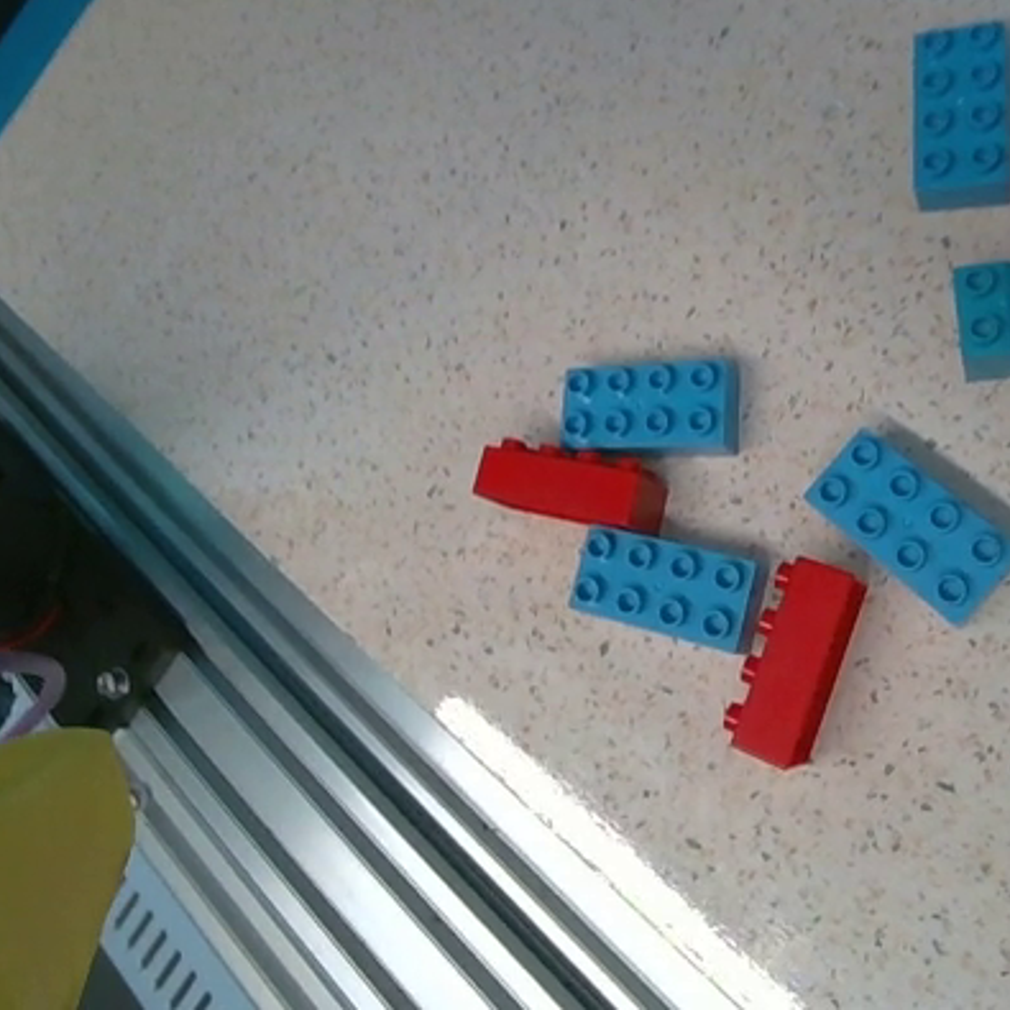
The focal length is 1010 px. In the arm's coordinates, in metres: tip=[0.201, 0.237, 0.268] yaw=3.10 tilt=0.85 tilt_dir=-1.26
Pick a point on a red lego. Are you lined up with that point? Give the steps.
Red lego: pixel (809, 627)
Where the gripper would land if lowered vertically: (915, 754)
Offset right in the picture ≈ -0.026 m
Offset up in the picture ≈ 0.038 m
Picture right, in the arm's axes = (cos(yaw), sin(yaw)) = (cos(3.10), sin(3.10)) = (-0.999, 0.042)
Picture up, in the arm's axes = (-sin(yaw), cos(yaw)) = (-0.042, -0.999)
Move = offset right * picture right + offset up * picture up = -0.026 * (-0.999, 0.042) + 0.038 * (-0.042, -0.999) = (0.024, -0.039) m
New position = tip + move = (0.201, 0.237) + (0.024, -0.039) = (0.225, 0.198) m
Distance to move = sqrt(0.024^2 + (-0.039)^2) = 0.046 m
Lined up (within 0.02 m)? 0.046 >= 0.02, so no
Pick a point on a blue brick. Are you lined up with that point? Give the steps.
Blue brick: pixel (911, 522)
Where the gripper would land if lowered vertically: (915, 754)
Offset right in the picture ≈ 0.007 m
Offset up in the picture ≈ 0.070 m
Picture right, in the arm's axes = (cos(yaw), sin(yaw)) = (cos(3.10), sin(3.10)) = (-0.999, 0.042)
Picture up, in the arm's axes = (-sin(yaw), cos(yaw)) = (-0.042, -0.999)
Move = offset right * picture right + offset up * picture up = 0.007 * (-0.999, 0.042) + 0.070 * (-0.042, -0.999) = (-0.010, -0.070) m
New position = tip + move = (0.201, 0.237) + (-0.010, -0.070) = (0.191, 0.167) m
Distance to move = sqrt((-0.010)^2 + (-0.070)^2) = 0.071 m
Lined up (within 0.02 m)? 0.071 >= 0.02, so no
